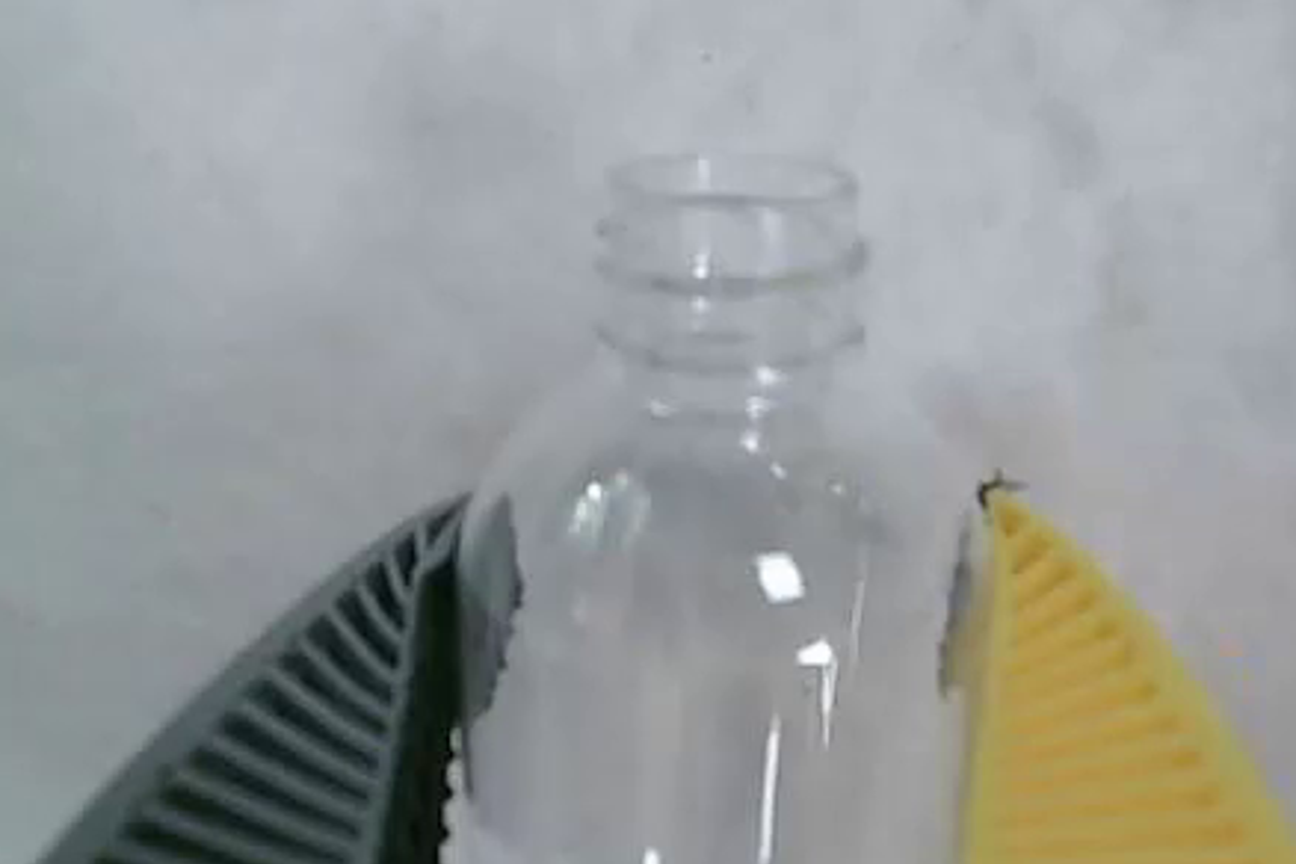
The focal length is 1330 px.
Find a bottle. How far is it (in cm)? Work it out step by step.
Position in the image: (791, 525)
Endpoints: (458, 588), (948, 617)
Apparent size = sqrt((948 - 458)^2 + (617 - 588)^2) = 491 px
Physical size ≈ 4.8 cm
Depth = focal length * physical size / apparent size = 1330 * 4.8 / 491 = 13.0 cm
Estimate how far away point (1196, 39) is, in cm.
12.2
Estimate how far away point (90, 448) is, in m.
0.14
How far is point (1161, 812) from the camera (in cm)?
9.9
